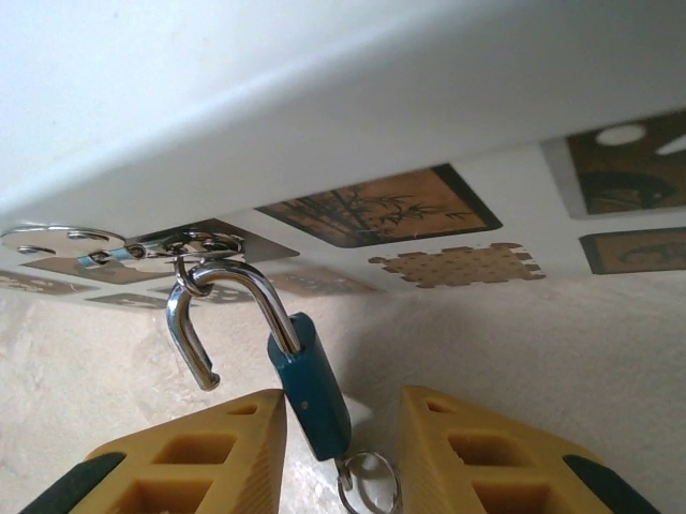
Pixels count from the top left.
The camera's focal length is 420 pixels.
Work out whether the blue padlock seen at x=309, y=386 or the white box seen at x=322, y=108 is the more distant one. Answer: Checking the blue padlock seen at x=309, y=386 against the white box seen at x=322, y=108, the farther from the camera turns out to be the blue padlock.
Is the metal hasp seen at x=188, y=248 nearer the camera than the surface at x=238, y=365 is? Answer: yes
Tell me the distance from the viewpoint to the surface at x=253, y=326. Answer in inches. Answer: The camera is separated from the surface at x=253, y=326 by 5.4 inches.
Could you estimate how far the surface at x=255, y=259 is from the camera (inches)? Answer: The camera's distance to the surface at x=255, y=259 comes out to 3.4 inches.
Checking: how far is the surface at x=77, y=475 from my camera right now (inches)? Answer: The camera is separated from the surface at x=77, y=475 by 2.3 inches.
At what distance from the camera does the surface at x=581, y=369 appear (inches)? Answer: The distance from the camera to the surface at x=581, y=369 is 3.3 inches.
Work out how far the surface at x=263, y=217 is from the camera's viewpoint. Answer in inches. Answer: The surface at x=263, y=217 sits 2.5 inches from the camera.
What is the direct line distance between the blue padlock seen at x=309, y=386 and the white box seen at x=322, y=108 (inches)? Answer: The blue padlock seen at x=309, y=386 and the white box seen at x=322, y=108 sit about 2.5 inches from each other.
